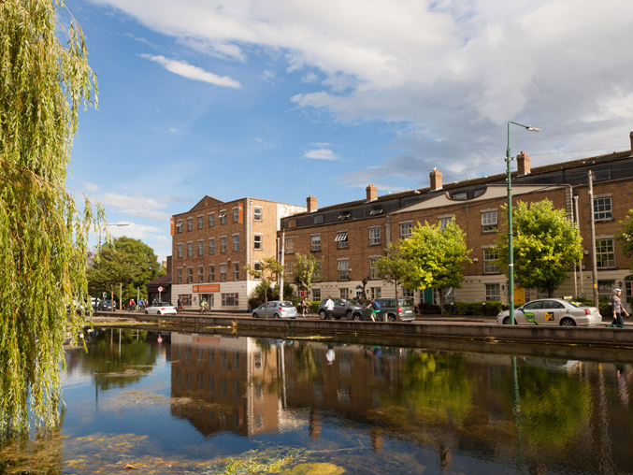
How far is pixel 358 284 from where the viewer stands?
43.4 meters

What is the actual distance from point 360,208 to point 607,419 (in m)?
39.1

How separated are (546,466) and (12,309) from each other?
7.81 metres

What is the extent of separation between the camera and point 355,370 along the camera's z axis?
46.2 feet

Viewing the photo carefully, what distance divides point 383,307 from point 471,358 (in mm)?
13127

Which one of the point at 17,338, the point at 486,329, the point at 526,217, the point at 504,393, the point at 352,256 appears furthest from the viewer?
the point at 352,256

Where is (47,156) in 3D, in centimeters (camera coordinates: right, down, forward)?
(-470, -141, 808)

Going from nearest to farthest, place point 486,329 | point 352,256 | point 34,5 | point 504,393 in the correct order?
point 34,5 < point 504,393 < point 486,329 < point 352,256

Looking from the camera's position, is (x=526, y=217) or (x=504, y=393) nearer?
(x=504, y=393)

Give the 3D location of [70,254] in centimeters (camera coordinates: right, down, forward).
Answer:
(-416, 29, 784)

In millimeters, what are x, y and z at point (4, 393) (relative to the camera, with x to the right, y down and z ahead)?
(-4719, 2354, 6937)

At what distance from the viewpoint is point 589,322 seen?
67.7 feet

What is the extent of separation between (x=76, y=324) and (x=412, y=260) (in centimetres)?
2789

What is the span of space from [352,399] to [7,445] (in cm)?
634

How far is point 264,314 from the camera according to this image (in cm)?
3697

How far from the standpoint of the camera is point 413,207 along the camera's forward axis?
40862mm

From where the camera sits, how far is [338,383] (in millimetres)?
12026

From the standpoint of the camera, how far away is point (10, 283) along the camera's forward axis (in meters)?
6.94

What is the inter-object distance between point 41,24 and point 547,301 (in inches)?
857

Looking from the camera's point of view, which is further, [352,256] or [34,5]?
[352,256]

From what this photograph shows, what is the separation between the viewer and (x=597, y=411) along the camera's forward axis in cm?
867

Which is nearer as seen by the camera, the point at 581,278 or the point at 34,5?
the point at 34,5

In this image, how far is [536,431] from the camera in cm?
754
